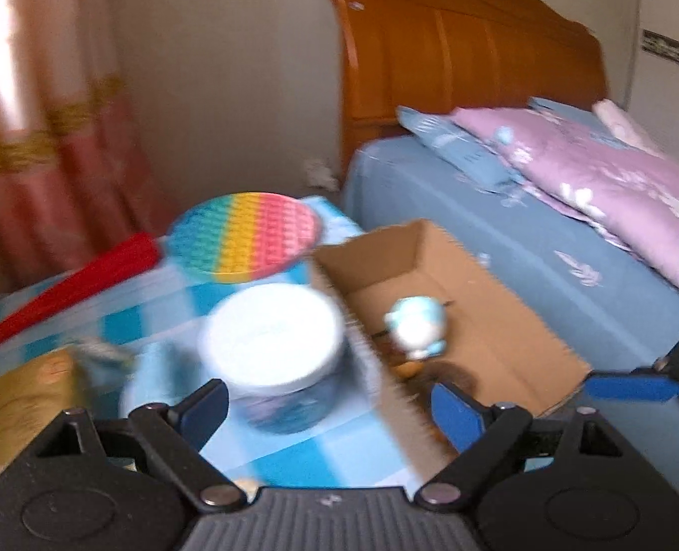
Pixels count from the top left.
[request] How far is the point at (152, 42) from me, looking through this camera (centimeters)?
[reply] 79.9
[request] ok so the point at (185, 456) and the point at (120, 306), which one is further away from the camera in this shot
[reply] point at (120, 306)
[request] Please tell me the depth of the point at (507, 93) as seen from the camera. Use centimeters.
[reply] 125.6
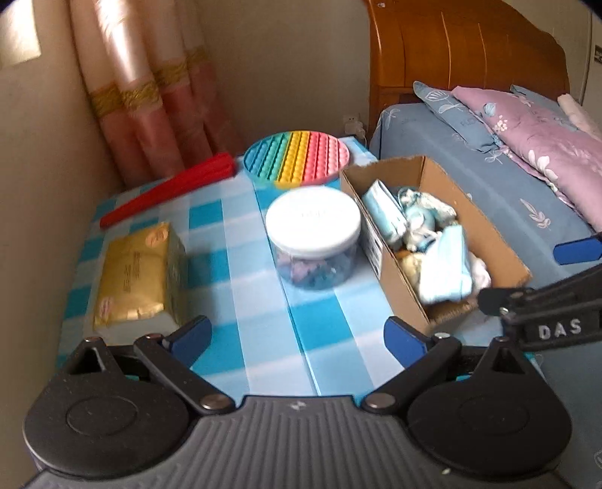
[request] How far is the point at (124, 275) from me, looking through this camera (centimeters)?
[reply] 26.4
[request] ok so the point at (461, 55) and the point at (388, 331), which one is further away from the camera in this shot
[reply] point at (461, 55)
[request] Please tell me the depth of the point at (218, 425) as seen from the camera. Use centimeters.
[reply] 5.1
